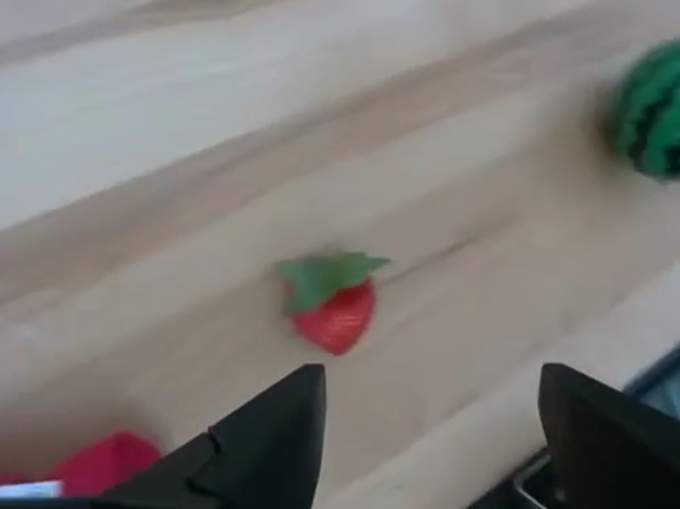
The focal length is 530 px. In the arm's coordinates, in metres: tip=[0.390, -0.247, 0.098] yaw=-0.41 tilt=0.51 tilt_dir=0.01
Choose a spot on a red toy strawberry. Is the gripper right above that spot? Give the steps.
Red toy strawberry: at (328, 279)
Where the gripper would land: (314, 327)
Error right in the image ≈ 0.006 m
Error up in the image ≈ 0.016 m
Image right, in the arm's axes = (cos(yaw), sin(yaw)) = (cos(-0.41), sin(-0.41)) = (0.917, -0.399)
Image up, in the arm's axes = (-sin(yaw), cos(yaw)) = (0.399, 0.917)
Move = error right * image right + error up * image up = 0.006 * (0.917, -0.399) + 0.016 * (0.399, 0.917) = (0.012, 0.012) m
Target = tip + move = (0.390, -0.247) + (0.012, 0.012) = (0.402, -0.235) m
Distance to move = sqrt(0.012^2 + 0.012^2) = 0.017 m
Lined up (within 0.02 m)? 0.017 < 0.02, so yes
